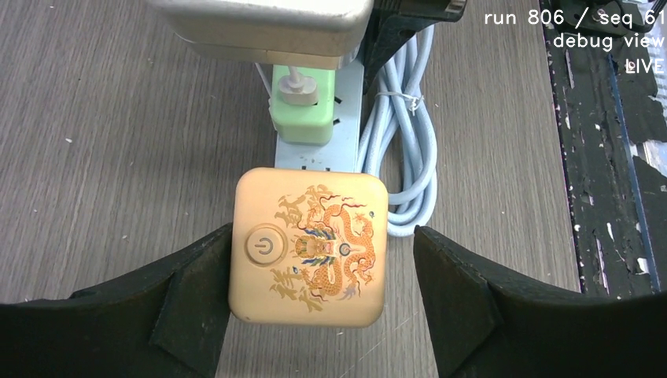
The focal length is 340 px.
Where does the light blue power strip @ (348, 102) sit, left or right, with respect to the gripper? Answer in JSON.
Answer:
{"result": "right"}
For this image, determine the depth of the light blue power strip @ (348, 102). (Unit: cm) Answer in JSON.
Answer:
{"result_cm": 17.4}
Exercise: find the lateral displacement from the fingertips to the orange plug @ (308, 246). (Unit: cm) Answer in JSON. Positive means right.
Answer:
{"right_cm": -0.5}
